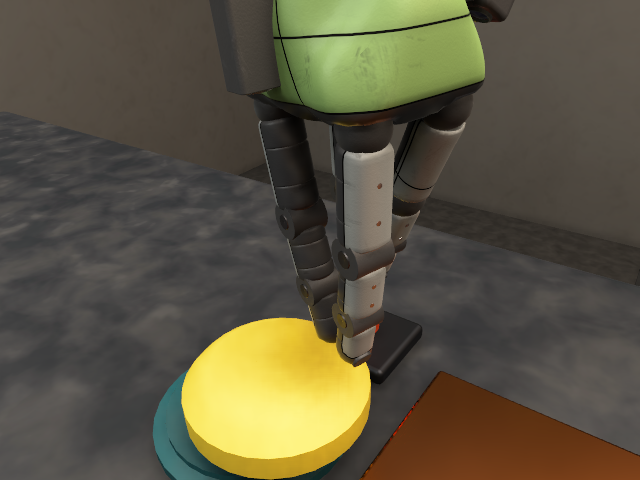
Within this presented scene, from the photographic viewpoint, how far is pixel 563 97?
1915 millimetres

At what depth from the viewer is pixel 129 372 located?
1.124ft

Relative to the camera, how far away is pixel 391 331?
35.3 centimetres

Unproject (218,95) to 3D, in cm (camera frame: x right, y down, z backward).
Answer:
(-48.6, -69.2, -248.5)

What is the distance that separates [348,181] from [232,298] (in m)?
0.26

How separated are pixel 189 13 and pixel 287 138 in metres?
2.29

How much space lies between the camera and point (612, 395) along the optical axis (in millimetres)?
313

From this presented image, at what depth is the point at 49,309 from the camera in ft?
1.34

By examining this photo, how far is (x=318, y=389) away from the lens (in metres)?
0.25

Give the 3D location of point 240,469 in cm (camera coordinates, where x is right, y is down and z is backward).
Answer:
(-3.7, 10.6, -24.1)

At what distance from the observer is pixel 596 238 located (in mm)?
2046

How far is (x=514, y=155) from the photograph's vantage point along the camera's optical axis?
2.11 metres

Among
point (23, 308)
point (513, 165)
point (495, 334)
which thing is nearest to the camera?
point (495, 334)

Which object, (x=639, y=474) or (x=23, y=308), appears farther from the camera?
(x=23, y=308)

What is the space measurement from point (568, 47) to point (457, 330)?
1.82 meters

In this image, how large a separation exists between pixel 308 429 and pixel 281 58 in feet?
0.53

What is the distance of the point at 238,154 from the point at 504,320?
2444mm

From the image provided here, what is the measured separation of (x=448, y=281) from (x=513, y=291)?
0.165ft

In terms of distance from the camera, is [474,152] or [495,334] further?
[474,152]

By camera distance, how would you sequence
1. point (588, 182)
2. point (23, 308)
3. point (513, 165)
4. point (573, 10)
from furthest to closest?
point (513, 165), point (588, 182), point (573, 10), point (23, 308)

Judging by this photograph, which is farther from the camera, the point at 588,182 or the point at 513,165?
the point at 513,165

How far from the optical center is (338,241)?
19.4cm

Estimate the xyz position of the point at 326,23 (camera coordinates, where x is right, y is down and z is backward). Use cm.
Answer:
(0.2, -6.5, -15.6)
